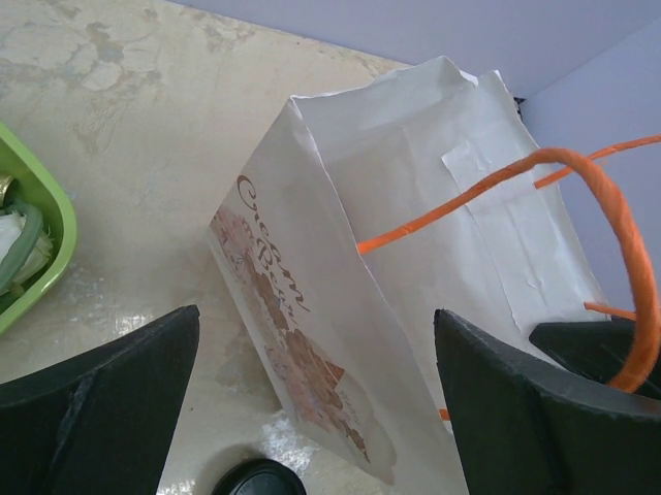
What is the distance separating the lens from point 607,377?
0.218m

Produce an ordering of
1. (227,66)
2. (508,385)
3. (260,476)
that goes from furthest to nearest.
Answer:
(227,66) > (260,476) > (508,385)

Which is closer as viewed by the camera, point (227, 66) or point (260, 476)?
point (260, 476)

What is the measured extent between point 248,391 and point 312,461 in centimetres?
10.4

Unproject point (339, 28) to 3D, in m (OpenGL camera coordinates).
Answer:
(0.003, 0.311, -0.559)

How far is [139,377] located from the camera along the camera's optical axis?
4.00 inches

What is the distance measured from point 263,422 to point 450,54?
0.610 meters

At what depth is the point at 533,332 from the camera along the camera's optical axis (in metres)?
0.243

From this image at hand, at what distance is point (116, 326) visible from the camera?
1.203 ft

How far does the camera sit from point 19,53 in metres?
0.381

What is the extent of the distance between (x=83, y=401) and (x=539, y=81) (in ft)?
2.940

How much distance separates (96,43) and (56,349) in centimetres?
31.2

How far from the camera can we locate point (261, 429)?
40.8 cm

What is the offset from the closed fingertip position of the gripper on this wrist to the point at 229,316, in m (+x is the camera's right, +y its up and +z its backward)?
(-0.104, -0.044, -0.271)

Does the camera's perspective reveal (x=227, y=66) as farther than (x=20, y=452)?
Yes

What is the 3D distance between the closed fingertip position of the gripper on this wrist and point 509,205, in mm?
170

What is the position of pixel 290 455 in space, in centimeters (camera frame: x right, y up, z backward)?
(-4.8, -21.3, -41.6)

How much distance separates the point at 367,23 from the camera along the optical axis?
558 mm

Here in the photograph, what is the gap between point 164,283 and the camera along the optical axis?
0.396 metres

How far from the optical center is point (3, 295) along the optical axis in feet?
0.864

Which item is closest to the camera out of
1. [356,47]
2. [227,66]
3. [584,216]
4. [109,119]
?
[109,119]

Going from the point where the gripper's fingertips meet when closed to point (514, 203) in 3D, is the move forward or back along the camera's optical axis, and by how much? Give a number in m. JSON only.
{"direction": "forward", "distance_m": 0.110}

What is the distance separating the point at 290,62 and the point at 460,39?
0.276 m

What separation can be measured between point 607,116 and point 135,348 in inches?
33.06

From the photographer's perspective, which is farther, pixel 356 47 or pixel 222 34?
pixel 356 47

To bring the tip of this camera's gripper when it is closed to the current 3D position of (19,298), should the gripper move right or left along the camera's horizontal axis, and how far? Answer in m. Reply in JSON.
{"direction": "left", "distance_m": 0.209}

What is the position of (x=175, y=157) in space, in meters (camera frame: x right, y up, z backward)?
(-0.174, 0.101, -0.431)
